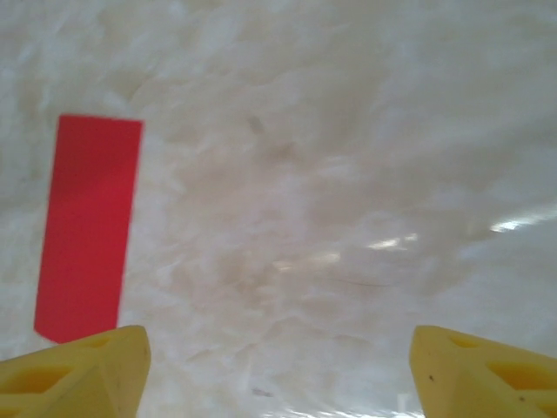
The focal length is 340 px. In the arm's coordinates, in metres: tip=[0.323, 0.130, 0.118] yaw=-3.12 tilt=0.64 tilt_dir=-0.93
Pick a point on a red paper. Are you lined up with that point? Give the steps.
Red paper: pixel (97, 148)
Where the gripper would land, going straight down: (354, 286)
Gap right in the picture: about -0.197 m
Gap up in the picture: about 0.097 m
Picture right, in the arm's axes = (cos(yaw), sin(yaw)) = (cos(-3.12), sin(-3.12)) = (-1.000, -0.022)
Picture up, in the arm's axes = (-sin(yaw), cos(yaw)) = (0.022, -1.000)
Move = gap right * picture right + gap up * picture up = -0.197 * (-1.000, -0.022) + 0.097 * (0.022, -1.000) = (0.199, -0.093) m
Goal = tip + move = (0.323, 0.130) + (0.199, -0.093) = (0.522, 0.037) m
Length of the move = sqrt(0.199^2 + (-0.093)^2) = 0.220 m
Lined up (within 0.02 m)? 0.220 >= 0.02, so no
